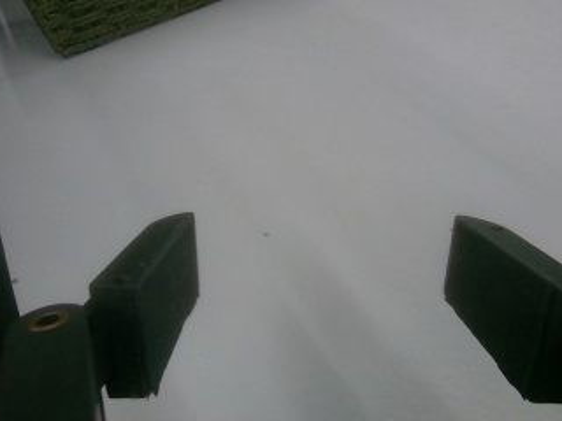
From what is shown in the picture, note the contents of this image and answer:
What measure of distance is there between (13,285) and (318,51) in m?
0.275

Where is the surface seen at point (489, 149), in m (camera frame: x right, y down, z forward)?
(0.134, -0.039, 0.243)

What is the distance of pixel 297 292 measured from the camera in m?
0.195

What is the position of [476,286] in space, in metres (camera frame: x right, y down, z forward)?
(0.045, 0.018, 0.087)

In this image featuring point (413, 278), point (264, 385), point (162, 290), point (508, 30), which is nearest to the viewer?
point (162, 290)

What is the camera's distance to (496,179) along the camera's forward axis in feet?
0.750

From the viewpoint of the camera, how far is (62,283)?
208 mm

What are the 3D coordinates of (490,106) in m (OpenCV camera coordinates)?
(0.149, -0.074, 0.268)

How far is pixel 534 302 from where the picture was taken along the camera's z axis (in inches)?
2.75

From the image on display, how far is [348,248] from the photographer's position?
0.682ft

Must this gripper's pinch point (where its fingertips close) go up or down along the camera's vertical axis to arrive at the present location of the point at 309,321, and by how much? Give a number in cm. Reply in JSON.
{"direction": "down", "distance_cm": 4.8}

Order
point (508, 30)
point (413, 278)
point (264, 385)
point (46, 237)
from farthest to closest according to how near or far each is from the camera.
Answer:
1. point (508, 30)
2. point (46, 237)
3. point (413, 278)
4. point (264, 385)

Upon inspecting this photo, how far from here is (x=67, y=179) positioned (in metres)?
0.254

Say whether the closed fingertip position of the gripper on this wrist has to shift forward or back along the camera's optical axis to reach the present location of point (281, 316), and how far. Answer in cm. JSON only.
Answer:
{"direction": "forward", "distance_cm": 7.6}

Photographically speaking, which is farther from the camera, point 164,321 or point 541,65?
point 541,65

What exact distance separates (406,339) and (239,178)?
0.135 m

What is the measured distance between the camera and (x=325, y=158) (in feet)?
0.815

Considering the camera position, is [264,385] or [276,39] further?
[276,39]

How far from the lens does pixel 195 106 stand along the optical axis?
0.290 meters

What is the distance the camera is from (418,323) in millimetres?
181

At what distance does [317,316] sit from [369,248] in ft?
0.159

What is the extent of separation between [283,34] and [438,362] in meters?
0.294

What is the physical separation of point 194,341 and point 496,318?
0.141 metres

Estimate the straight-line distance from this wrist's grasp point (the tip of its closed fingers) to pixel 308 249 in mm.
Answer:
98

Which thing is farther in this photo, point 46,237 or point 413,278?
point 46,237

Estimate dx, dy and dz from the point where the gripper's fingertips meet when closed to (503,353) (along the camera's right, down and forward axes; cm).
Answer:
(3.6, 2.3, -3.4)

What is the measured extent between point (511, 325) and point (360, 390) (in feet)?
0.348
